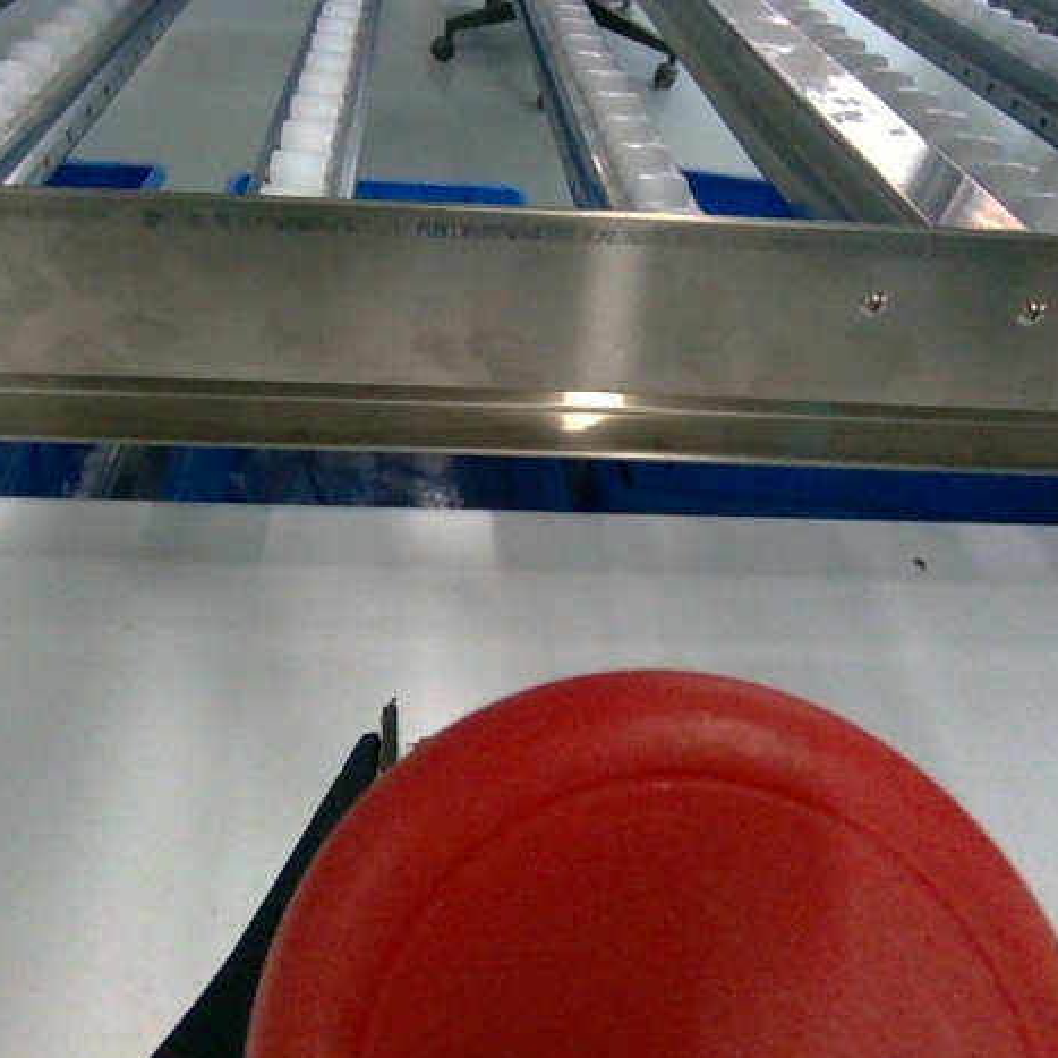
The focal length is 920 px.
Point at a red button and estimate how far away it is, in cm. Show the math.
Pixel: (678, 909)
Endpoints: (302, 879), (1022, 879)
Apparent size = 1022 − 302 = 720 px
True size ≈ 5.4 cm
Distance = focal length × true size ÷ apparent size = 920 × 5.4 ÷ 720 = 6.9 cm
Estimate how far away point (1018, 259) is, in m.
0.290
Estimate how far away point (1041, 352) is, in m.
0.315
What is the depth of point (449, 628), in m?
0.393
